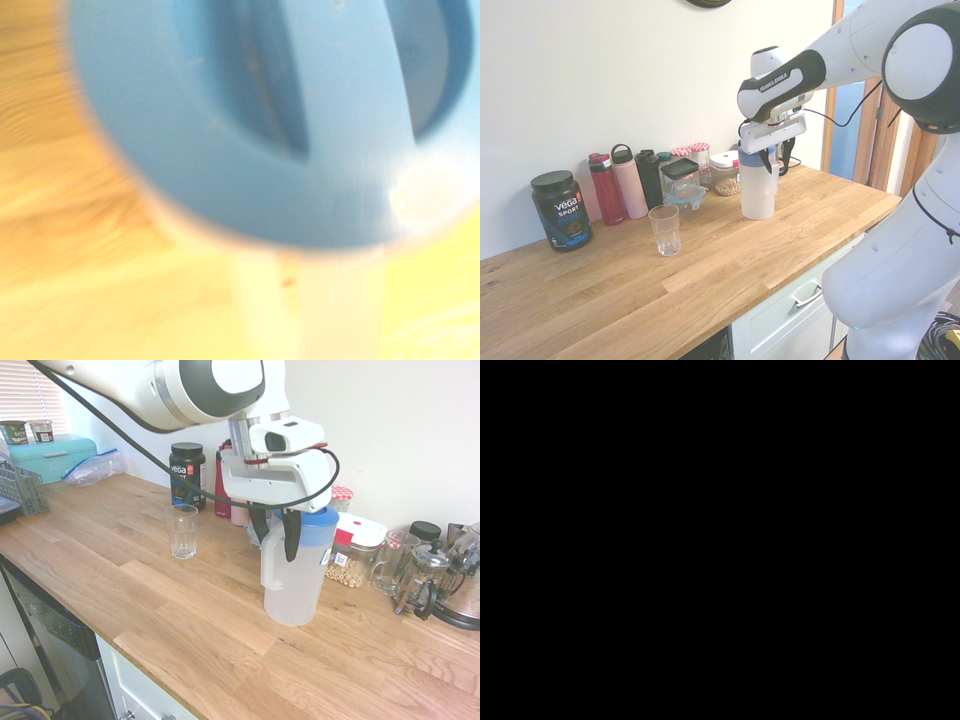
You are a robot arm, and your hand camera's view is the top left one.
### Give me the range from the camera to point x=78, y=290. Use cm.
approx. 33 cm

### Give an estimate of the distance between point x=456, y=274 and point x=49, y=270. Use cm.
approx. 32 cm

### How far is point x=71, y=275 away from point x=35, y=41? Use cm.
approx. 18 cm

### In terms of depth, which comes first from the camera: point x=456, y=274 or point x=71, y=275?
point x=71, y=275

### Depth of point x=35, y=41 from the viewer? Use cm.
approx. 34 cm

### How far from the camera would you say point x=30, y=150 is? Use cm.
approx. 33 cm

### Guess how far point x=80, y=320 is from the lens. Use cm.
approx. 32 cm

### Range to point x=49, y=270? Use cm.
approx. 32 cm

